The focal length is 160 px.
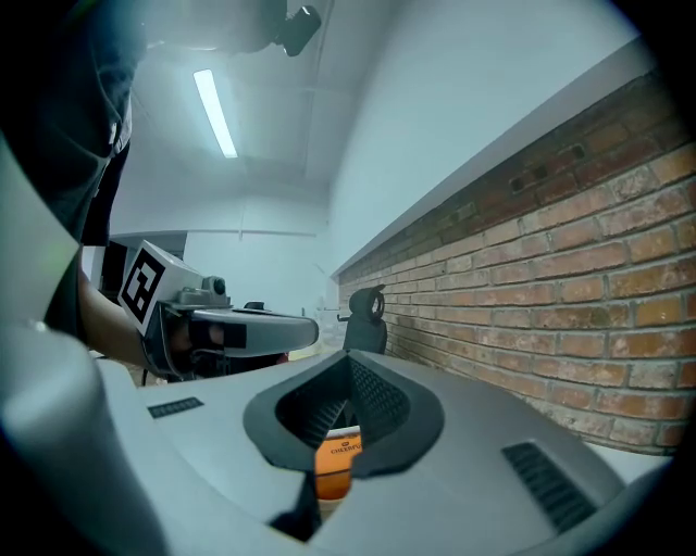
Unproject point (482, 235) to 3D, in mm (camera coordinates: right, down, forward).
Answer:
(404, -129, 419)

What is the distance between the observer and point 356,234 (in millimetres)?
1191

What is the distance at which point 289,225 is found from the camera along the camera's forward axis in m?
2.451

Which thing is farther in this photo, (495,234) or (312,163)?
(312,163)

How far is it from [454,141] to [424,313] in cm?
63.5

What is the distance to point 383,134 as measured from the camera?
74.1cm

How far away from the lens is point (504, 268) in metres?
0.355

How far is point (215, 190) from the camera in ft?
6.999

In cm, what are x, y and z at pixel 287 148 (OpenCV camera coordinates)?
(-87.2, -181.3, 189.6)

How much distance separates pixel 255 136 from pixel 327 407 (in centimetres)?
275.1

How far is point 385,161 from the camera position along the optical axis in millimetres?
734

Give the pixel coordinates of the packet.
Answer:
(339, 454)

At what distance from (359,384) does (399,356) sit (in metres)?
0.872

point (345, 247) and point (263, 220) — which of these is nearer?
point (345, 247)

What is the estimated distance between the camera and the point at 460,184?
0.412 m

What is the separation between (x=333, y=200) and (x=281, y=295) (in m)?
1.589

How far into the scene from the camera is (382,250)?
1100 mm

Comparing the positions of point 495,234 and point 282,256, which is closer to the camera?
point 495,234
